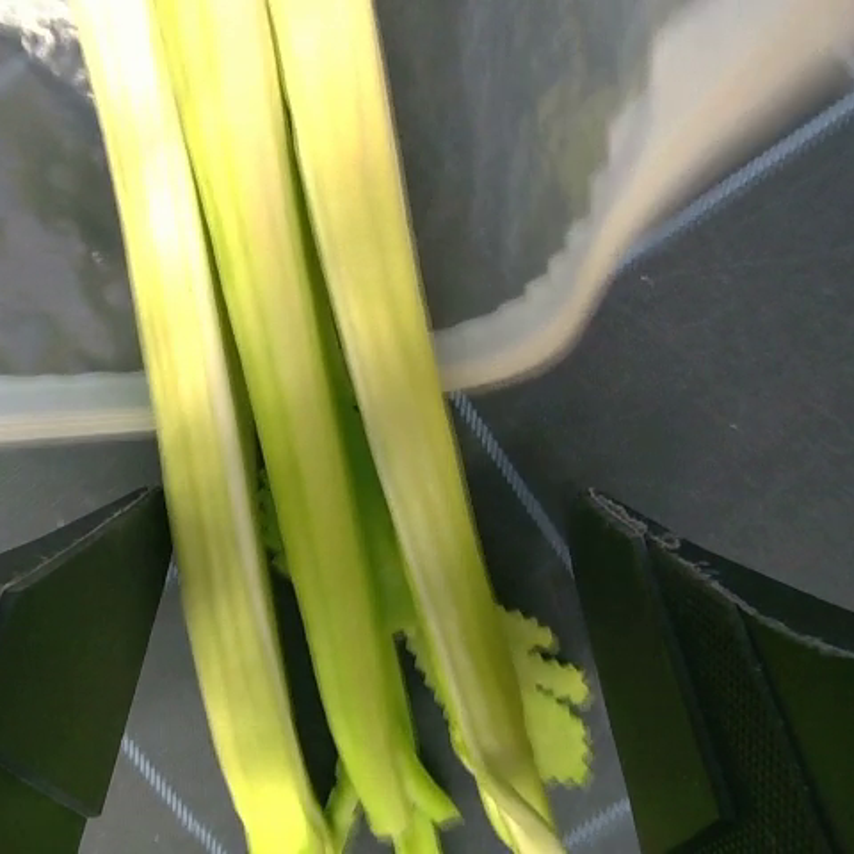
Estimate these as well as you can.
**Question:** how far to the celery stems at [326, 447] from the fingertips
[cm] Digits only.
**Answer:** 2.7

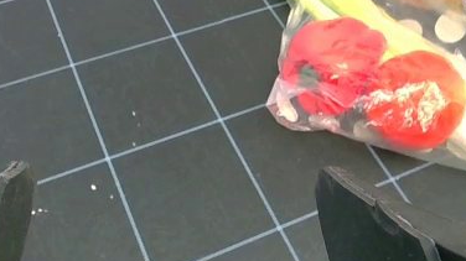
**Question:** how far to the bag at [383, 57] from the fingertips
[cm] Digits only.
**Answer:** 30.2

